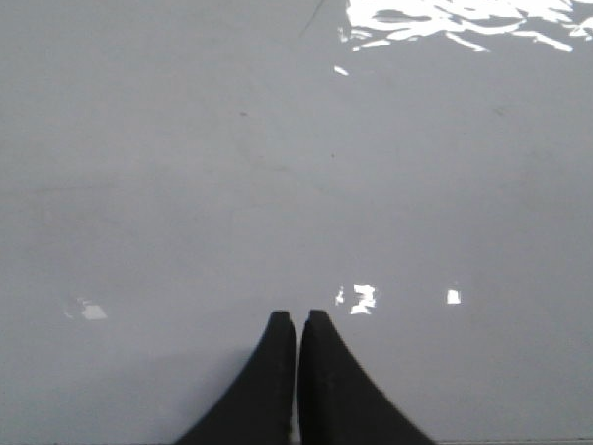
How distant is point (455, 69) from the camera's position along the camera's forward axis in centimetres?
15.4

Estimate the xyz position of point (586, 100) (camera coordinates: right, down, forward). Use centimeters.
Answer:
(9.0, -3.8, 15.1)

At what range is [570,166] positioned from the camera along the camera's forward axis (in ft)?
0.489

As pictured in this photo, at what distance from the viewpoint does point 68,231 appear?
15.5 centimetres

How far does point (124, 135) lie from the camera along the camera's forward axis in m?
0.157

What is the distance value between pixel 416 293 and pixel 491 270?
0.024 metres

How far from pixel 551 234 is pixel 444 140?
43mm

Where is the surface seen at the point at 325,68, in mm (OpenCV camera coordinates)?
(9, -50, 156)

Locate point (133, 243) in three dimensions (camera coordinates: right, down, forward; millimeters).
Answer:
(-51, 7, 154)

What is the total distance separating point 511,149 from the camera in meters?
0.151

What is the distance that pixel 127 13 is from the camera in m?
0.161

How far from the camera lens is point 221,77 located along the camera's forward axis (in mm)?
157

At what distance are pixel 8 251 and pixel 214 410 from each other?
0.114 meters

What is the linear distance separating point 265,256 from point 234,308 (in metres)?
0.018

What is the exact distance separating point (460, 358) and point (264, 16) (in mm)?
124

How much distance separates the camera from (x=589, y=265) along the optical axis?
14.7 centimetres

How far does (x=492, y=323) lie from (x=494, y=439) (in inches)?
1.30

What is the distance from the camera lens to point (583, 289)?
0.481 ft
